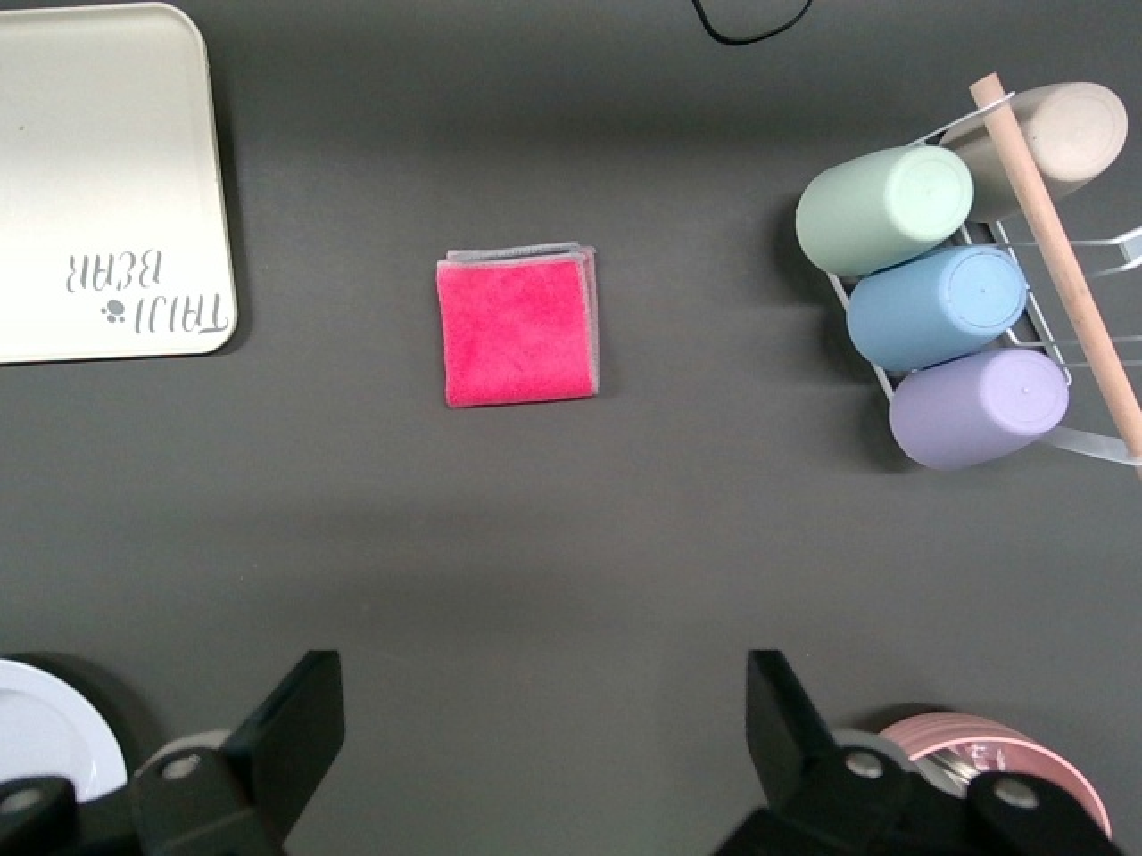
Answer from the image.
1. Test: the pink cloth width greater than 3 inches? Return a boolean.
true
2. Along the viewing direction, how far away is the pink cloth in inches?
21.3 inches
